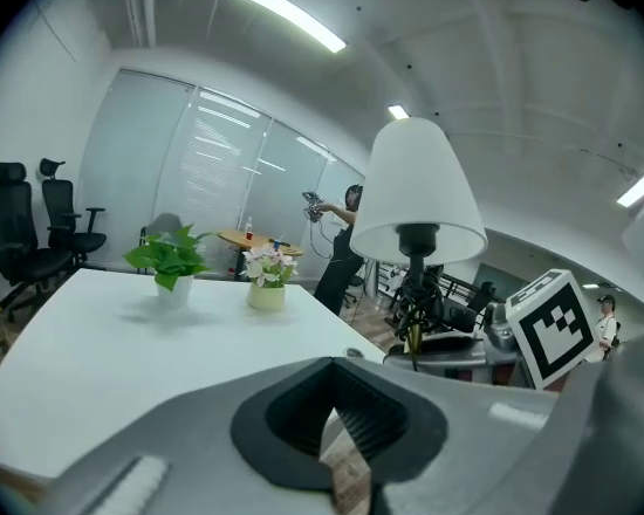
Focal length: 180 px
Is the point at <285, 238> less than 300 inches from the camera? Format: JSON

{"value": true}

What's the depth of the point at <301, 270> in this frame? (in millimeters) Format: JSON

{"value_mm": 3138}

